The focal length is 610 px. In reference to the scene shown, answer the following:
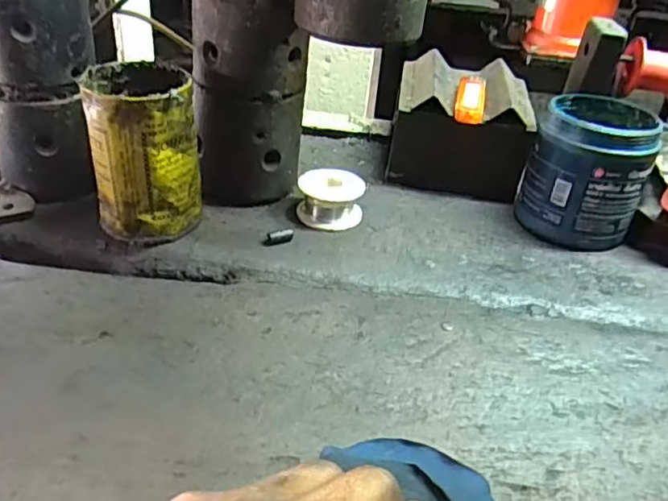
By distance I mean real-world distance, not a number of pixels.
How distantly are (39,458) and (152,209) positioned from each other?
0.189 m

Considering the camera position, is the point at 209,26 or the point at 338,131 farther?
the point at 338,131

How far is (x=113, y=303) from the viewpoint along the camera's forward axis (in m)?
0.400

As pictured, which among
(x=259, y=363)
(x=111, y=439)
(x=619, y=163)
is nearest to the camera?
(x=111, y=439)

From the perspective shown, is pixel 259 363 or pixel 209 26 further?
pixel 209 26

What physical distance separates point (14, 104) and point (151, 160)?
117 mm

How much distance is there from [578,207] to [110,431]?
37.0 centimetres

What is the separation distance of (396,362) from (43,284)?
0.791 feet

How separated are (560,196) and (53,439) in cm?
38.9

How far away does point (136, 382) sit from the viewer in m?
0.349

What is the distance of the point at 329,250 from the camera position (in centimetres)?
45.8

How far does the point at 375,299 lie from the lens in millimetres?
421

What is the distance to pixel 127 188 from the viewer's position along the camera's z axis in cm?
42.2

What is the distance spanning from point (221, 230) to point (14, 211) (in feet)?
0.516

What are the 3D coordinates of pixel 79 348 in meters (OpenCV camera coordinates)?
(-0.153, 0.059, 0.365)

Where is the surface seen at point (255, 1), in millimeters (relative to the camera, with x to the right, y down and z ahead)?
(-54, -171, 416)

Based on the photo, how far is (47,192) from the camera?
1.566 feet

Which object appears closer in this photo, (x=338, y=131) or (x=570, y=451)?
(x=570, y=451)

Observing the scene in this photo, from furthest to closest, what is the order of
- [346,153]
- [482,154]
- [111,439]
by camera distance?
[346,153]
[482,154]
[111,439]

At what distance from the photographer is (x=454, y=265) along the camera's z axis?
45.7 centimetres

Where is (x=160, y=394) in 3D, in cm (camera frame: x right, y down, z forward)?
(-9.8, 8.2, 34.5)

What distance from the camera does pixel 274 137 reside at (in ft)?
1.567

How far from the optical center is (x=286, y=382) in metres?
0.357
